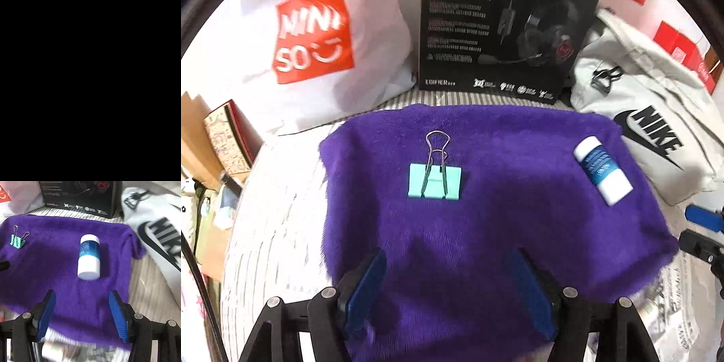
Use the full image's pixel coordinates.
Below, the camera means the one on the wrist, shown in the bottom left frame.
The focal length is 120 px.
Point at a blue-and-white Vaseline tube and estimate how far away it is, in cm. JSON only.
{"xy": [89, 257], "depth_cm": 19.1}
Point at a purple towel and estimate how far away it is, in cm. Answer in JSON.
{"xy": [51, 266], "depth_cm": 22.7}
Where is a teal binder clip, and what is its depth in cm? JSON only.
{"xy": [18, 241], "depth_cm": 25.4}
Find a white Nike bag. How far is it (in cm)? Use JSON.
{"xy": [177, 238], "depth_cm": 13.7}
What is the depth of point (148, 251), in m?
0.213
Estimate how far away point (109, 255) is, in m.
0.230
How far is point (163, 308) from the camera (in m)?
0.171
